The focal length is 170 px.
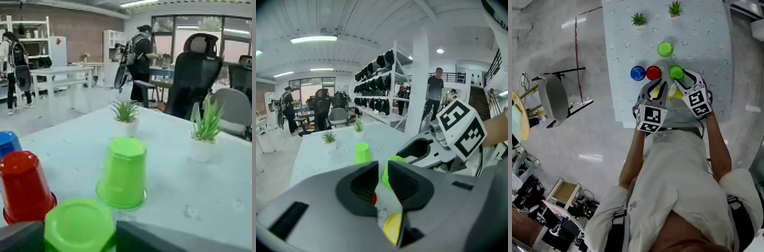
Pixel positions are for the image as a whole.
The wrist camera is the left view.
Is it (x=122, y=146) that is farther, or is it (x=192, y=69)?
(x=192, y=69)

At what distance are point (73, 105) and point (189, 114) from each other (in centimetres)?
224.8

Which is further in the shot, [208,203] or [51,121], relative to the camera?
[51,121]

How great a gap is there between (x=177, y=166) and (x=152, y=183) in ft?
0.242

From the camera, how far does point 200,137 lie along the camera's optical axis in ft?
1.044

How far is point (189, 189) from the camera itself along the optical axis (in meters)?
0.253

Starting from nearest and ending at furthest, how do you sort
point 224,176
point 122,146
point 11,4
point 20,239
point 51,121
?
point 20,239 → point 122,146 → point 224,176 → point 51,121 → point 11,4

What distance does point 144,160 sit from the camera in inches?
7.87

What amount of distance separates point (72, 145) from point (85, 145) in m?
0.029

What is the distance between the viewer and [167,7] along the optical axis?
4.898m

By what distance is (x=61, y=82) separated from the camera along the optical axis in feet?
7.544

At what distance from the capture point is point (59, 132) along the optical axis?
0.392 m

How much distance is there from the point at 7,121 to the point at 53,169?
106.46 inches

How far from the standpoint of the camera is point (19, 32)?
3011mm

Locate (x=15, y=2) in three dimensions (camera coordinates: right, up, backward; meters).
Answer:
(-2.432, 3.118, -2.949)

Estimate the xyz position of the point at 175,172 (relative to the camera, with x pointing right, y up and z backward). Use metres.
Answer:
(0.089, -0.079, -0.291)

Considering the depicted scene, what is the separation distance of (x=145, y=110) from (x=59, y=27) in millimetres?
4767

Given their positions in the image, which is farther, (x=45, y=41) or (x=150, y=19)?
(x=150, y=19)

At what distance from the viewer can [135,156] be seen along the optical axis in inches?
7.37

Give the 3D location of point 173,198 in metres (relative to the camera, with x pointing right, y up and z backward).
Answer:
(0.072, -0.103, -0.233)

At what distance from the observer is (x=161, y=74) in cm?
319.1

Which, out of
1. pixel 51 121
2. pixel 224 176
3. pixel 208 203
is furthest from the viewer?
pixel 51 121

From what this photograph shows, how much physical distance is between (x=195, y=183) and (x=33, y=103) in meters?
3.586
